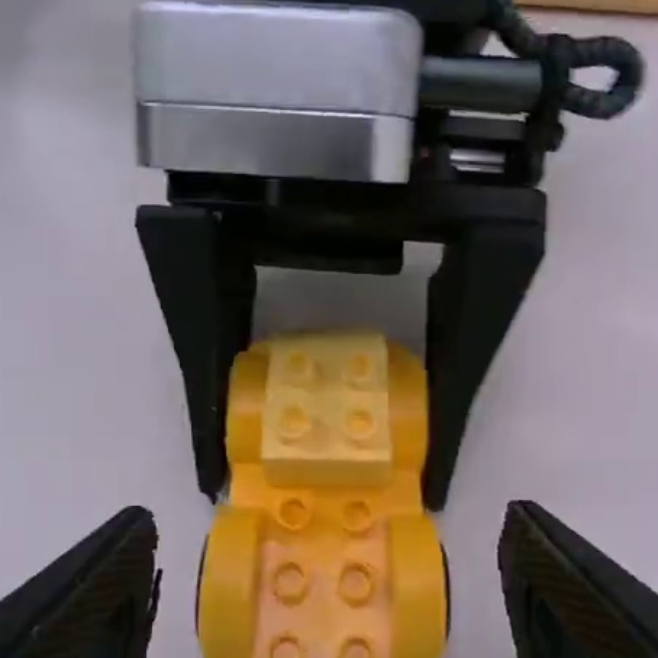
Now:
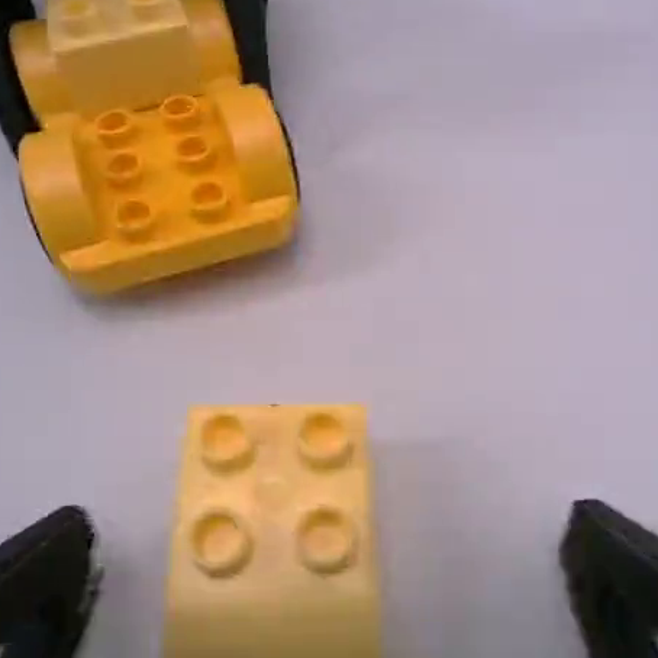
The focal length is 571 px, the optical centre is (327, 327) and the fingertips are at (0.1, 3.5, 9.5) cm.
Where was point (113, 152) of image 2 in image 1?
[286, 553]
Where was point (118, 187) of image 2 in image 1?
[279, 598]
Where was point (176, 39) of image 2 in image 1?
[374, 466]
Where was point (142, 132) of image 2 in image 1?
[318, 523]
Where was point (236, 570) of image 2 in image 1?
out of view
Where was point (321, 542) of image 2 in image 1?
out of view
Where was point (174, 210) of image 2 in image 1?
[322, 647]
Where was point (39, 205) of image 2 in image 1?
[207, 597]
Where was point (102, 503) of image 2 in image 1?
out of view
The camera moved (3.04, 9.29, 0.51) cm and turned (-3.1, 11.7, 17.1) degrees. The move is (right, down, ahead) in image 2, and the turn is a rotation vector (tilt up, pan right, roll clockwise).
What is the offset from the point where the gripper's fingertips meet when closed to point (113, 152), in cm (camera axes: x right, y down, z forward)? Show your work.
Same point in image 1: (286, 553)
Lens distortion: small
Without the rotation = (286, 553) rotated by (3.1, -11.7, -17.1) degrees = (235, 543)
Shift in y = 543 − 152 = 391 px
Pixels from centre = 543 − 327 = 216 px
Depth = (focal length × move down − pixels from centre × move ahead) ÷ shift = (571 × 9.29 − 216 × 0.51) ÷ 391 = (5304.59 − 110.16) ÷ 391 = 5194.43 ÷ 391 = 13.3 cm
Right of the camera = (x − centre x) × depth ÷ focal length = (113 − 327) × 13.3 ÷ 571 = -5.0 cm
Down from the camera = (y − centre y) × depth ÷ focal length = (152 − 327) × 13.3 ÷ 571 = -4.1 cm
Offset = (right, down, depth) − fingertips = (-5.0, -4.1, 13.3) − (0.1, 3.5, 9.5) = (-5.1, -7.6, 3.8) cm
Between the fingers? no
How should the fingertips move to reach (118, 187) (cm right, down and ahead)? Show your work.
Same point in image 1: (279, 598)
Lens distortion: small
Without the rotation = (279, 598) rotated by (3.1, -11.7, -17.1) degrees = (241, 587)
Shift in y = 587 − 187 = 400 px
Pixels from centre = 587 − 327 = 260 px
Depth = (focal length × move down − pixels from centre × move ahead) ÷ shift = (571 × 9.29 − 260 × 0.51) ÷ 400 = (5304.59 − 132.6) ÷ 400 = 5171.99 ÷ 400 = 12.9 cm
Right of the camera = (x − centre x) × depth ÷ focal length = (118 − 327) × 12.9 ÷ 571 = -4.7 cm
Down from the camera = (y − centre y) × depth ÷ focal length = (187 − 327) × 12.9 ÷ 571 = -3.2 cm
Offset = (right, down, depth) − fingertips = (-4.7, -3.2, 12.9) − (0.1, 3.5, 9.5) = (-4.8, -6.7, 3.4) cm
Between the fingers? no
